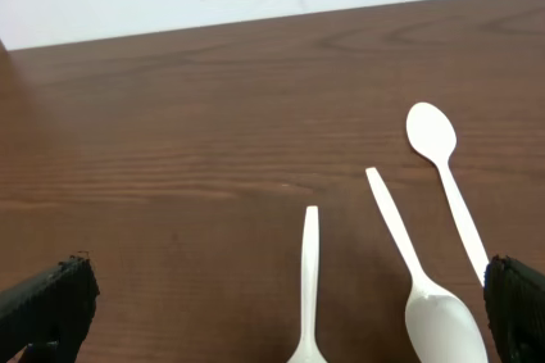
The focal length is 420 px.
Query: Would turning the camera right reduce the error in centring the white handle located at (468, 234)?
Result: Yes.
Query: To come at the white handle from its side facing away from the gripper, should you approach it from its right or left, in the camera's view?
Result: Right.
